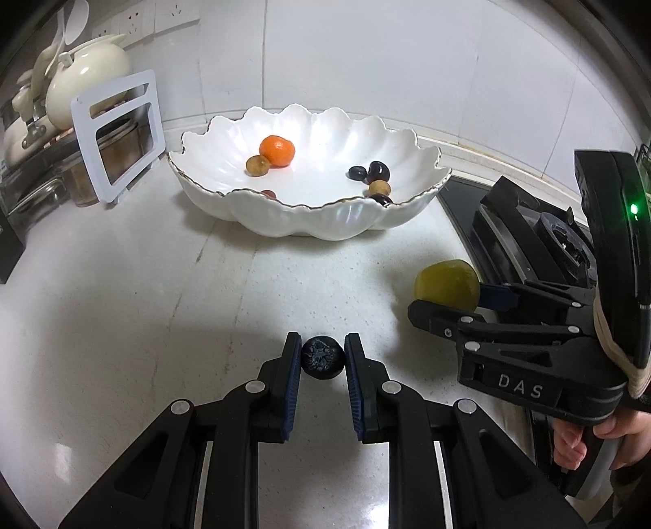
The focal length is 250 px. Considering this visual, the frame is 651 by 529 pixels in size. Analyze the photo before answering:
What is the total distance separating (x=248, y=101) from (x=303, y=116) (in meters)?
0.10

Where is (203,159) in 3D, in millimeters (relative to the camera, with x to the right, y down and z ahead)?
(-130, -127, 230)

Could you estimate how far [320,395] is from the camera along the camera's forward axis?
0.437ft

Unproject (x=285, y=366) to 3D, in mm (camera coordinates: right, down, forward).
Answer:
(-14, 34, 90)

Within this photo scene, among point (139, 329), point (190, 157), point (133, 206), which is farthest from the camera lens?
point (133, 206)

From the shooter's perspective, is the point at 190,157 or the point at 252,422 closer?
the point at 252,422

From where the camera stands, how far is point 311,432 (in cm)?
11.8

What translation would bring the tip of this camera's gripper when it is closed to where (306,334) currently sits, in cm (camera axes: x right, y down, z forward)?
(-1.0, 0.3, 2.8)

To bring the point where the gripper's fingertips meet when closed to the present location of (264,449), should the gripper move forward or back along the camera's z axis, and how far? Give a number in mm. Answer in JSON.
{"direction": "back", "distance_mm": 22}

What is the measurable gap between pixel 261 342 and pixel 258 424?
9.0 centimetres

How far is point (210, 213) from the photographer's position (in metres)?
0.18

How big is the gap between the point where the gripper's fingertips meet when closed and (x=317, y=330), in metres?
0.03

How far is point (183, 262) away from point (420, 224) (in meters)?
0.23

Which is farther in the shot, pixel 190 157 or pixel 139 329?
pixel 190 157

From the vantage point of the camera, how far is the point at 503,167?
359mm

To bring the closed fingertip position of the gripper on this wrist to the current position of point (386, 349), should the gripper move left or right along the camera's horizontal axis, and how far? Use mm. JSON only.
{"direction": "right", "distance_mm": 42}

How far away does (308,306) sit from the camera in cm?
17.3

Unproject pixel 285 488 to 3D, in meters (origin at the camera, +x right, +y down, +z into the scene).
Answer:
(-0.019, 0.111, 0.095)

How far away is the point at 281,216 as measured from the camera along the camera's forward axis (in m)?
0.15

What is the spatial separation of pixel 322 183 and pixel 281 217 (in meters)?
0.14

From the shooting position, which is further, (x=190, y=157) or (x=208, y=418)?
(x=190, y=157)

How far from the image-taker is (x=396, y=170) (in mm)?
279

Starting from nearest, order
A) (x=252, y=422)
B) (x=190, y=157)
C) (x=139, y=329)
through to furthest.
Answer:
1. (x=252, y=422)
2. (x=139, y=329)
3. (x=190, y=157)

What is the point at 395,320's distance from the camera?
0.17 m

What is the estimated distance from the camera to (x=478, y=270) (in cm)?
21.1

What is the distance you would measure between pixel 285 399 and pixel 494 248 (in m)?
0.27

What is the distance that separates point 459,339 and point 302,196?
0.20 m
